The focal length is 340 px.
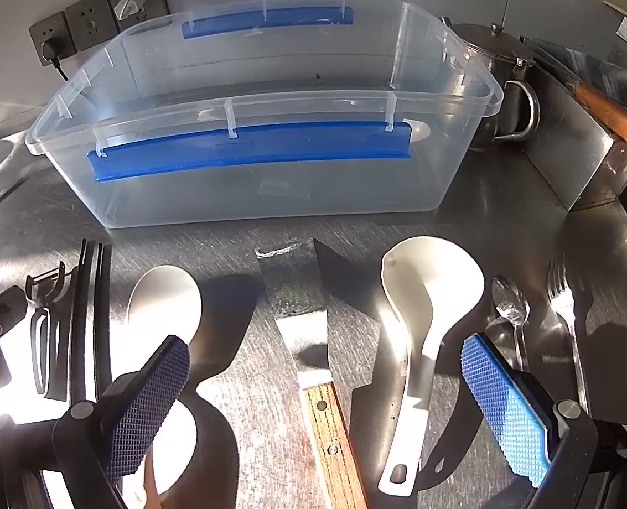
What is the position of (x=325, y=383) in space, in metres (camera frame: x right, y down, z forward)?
(0.008, 0.087, 0.218)

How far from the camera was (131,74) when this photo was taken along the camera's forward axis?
15.12 inches

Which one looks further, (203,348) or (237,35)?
(237,35)

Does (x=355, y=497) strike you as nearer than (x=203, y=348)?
Yes

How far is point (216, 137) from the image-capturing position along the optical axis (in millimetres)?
216

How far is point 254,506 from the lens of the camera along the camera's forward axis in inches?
6.95

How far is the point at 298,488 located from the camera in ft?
0.606

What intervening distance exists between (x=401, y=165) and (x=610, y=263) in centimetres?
27.2

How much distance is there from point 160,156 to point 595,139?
1.319 feet

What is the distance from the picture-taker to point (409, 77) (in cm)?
40.3

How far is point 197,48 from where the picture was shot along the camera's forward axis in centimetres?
36.8

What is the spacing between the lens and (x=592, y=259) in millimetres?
276

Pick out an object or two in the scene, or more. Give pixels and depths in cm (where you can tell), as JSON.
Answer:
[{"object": "clear plastic bin", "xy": [268, 166]}, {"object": "metal pot", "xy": [499, 73], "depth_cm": 27.8}, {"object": "spatula", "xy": [317, 354], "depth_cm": 23.8}, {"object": "fork", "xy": [564, 304], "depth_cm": 24.2}, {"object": "metal spoon", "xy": [511, 304], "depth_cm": 25.5}]

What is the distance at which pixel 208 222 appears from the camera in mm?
320

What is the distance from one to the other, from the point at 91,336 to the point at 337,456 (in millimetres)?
225

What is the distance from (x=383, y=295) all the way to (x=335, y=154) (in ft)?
0.383

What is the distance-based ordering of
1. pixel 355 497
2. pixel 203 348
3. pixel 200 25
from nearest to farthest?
1. pixel 355 497
2. pixel 203 348
3. pixel 200 25

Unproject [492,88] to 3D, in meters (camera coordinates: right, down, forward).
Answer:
(0.137, -0.124, 0.212)
